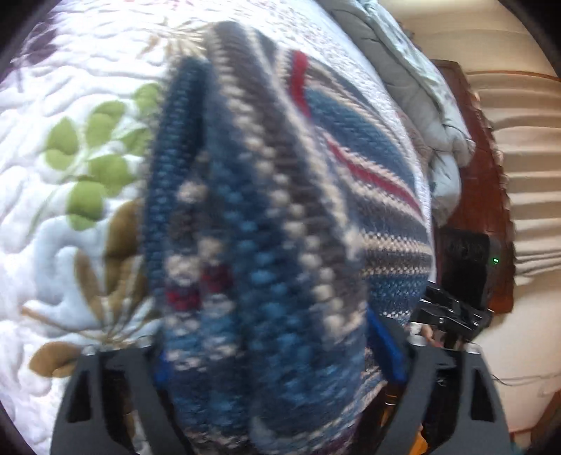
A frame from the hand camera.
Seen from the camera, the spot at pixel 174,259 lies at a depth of 6.7 centimeters.
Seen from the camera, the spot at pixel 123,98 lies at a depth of 7.3 centimeters.
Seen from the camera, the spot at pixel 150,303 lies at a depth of 8.3 centimeters.
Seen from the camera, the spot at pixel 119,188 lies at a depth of 7.6 centimeters.
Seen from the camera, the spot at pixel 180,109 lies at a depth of 7.4 centimeters.
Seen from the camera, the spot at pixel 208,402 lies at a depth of 5.6 centimeters.
